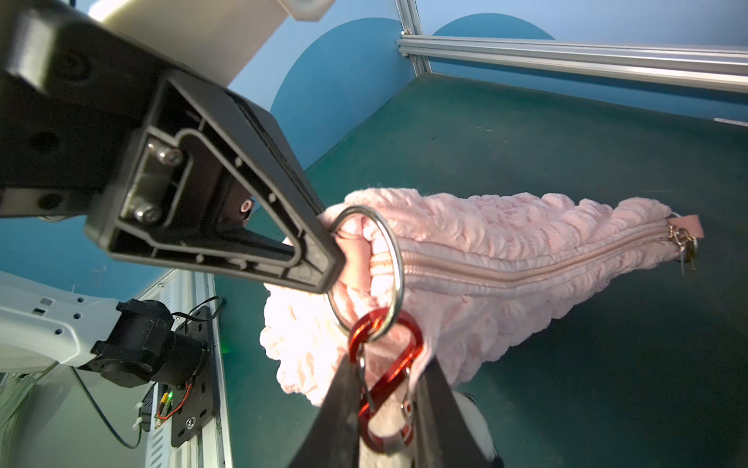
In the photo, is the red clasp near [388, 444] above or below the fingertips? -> below
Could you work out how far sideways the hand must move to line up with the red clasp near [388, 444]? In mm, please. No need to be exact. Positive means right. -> +3
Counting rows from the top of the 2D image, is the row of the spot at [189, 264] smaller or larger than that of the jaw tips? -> smaller
